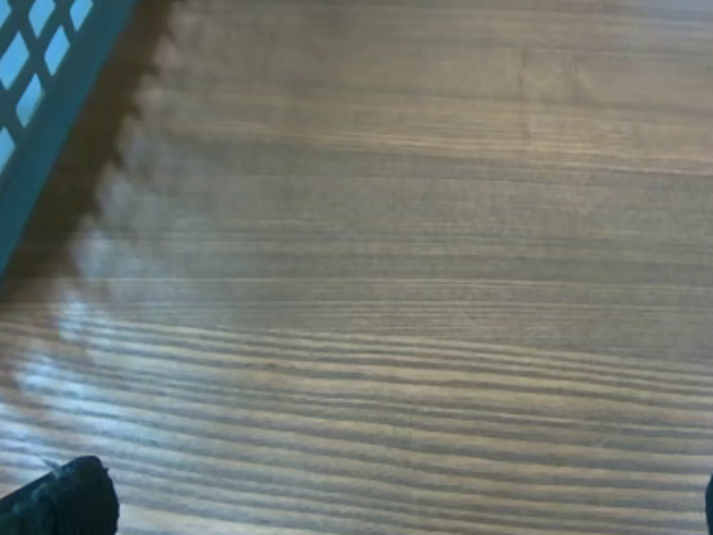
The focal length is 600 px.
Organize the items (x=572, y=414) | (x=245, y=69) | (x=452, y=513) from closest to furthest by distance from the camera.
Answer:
(x=452, y=513) < (x=572, y=414) < (x=245, y=69)

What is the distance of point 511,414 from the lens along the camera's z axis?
0.856 ft

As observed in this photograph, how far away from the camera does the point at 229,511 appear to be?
24.3cm

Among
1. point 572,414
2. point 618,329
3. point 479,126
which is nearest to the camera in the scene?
point 572,414

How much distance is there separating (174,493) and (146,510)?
0.038 feet

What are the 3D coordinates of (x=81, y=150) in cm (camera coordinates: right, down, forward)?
(-15.2, -6.5, 34.9)

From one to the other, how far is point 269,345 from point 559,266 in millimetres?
151

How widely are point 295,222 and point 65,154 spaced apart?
0.14 m

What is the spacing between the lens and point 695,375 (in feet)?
0.88

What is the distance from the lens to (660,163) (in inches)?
13.45

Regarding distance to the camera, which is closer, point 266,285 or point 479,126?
point 266,285

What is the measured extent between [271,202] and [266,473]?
0.469ft

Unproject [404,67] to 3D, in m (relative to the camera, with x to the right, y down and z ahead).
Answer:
(0.032, -0.129, 0.387)

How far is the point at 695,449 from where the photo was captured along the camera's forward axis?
0.819 ft

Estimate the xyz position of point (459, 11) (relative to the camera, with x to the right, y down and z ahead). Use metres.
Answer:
(0.074, -0.181, 0.420)

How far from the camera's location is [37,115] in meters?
0.30

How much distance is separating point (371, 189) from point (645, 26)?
0.25 metres

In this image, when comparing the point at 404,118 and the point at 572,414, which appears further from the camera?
the point at 404,118

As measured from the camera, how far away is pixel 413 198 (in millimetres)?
328

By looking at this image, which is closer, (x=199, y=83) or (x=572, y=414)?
(x=572, y=414)

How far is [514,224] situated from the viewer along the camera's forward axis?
318 mm

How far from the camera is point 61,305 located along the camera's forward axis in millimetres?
295

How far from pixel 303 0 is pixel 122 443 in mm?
315
